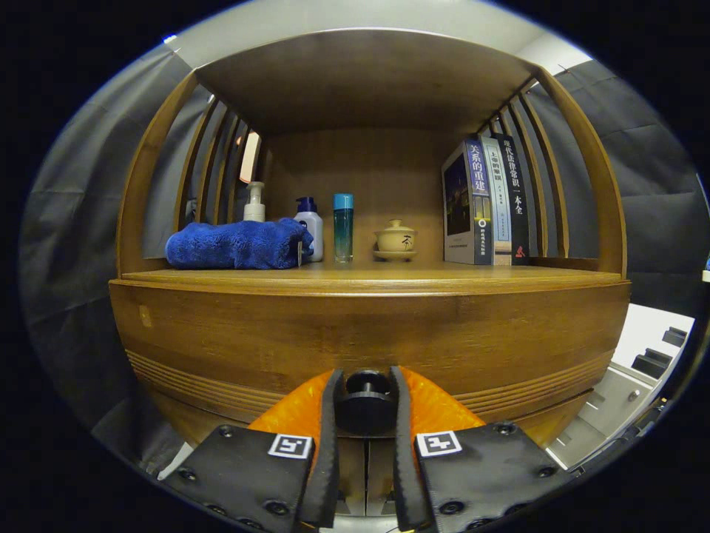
Prompt: What is the true 3D distance from the teal-capped bottle located at column 343, row 226 to the drawer located at column 368, row 333?
A: 19.9 cm
B: 34.7 cm
Response: B

Prompt: Say the depth of the teal-capped bottle located at column 343, row 226.
A: 154.4 cm
B: 25.1 cm
C: 46.0 cm
D: 84.2 cm
Response: C

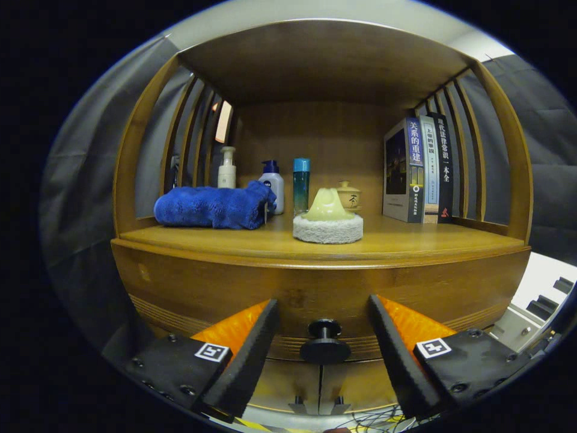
Prompt: What is the true 3D distance from the small lidded cup located at column 348, row 195 to the teal bottle located at column 300, row 182?
A: 11.9 cm
B: 23.7 cm
C: 5.9 cm
D: 3.0 cm
Response: A

Prompt: Say the depth of the small lidded cup located at column 348, row 195.
A: 22.7 cm
B: 12.4 cm
C: 41.4 cm
D: 75.5 cm
Response: C

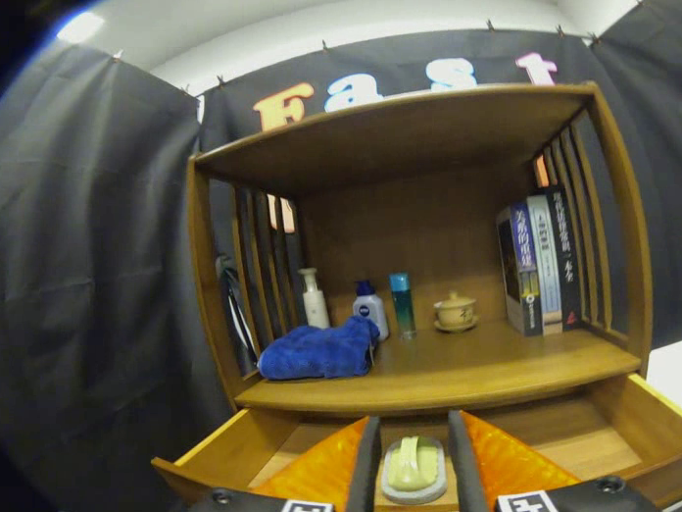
Prompt: What is the true 3D distance from the white pump bottle located at column 313, row 299 to the lidded teacup located at column 455, row 311?
A: 30.2 cm
B: 60.7 cm
Response: A

Prompt: Say the depth of the lidded teacup located at column 455, row 311.
A: 58.1 cm
B: 40.8 cm
Response: A

